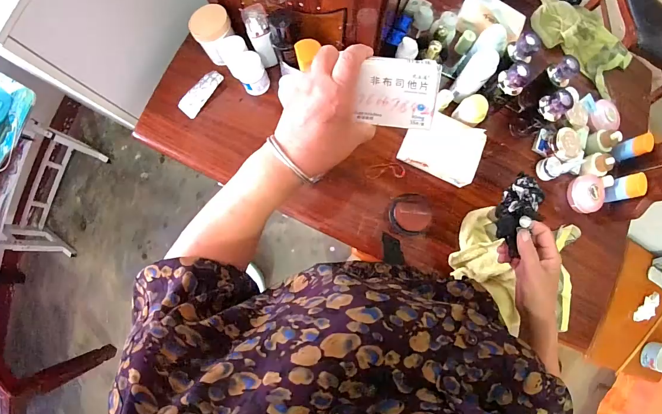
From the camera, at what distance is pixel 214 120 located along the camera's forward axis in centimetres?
67.4

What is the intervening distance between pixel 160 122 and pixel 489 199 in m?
0.67

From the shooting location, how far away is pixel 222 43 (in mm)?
588

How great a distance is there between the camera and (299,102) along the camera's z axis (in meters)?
0.33

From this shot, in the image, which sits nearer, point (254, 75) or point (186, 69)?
point (254, 75)

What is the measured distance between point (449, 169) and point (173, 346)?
520mm

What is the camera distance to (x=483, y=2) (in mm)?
593

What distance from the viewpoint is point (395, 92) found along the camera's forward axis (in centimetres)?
34.4

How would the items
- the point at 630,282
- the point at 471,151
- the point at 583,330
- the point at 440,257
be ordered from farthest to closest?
the point at 630,282
the point at 583,330
the point at 440,257
the point at 471,151

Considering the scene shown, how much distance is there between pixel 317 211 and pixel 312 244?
739 millimetres

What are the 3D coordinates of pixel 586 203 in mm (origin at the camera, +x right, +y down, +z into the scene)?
(509, -6, 598)

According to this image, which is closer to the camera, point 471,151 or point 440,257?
point 471,151

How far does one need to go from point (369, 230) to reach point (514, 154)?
1.097 ft

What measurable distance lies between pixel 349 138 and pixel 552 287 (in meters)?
0.32

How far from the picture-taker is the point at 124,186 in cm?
144.5

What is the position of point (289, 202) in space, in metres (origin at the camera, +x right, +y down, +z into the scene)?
(-0.076, -0.007, 0.663)

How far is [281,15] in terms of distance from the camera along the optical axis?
0.51 meters

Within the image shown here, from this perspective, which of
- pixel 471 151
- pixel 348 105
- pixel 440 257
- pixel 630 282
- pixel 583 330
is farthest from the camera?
pixel 630 282

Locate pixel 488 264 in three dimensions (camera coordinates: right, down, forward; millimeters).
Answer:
(280, 103, 600)

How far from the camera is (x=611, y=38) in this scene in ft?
2.10

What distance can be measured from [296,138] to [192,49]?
1.719 feet

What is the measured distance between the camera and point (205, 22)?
55.7 cm
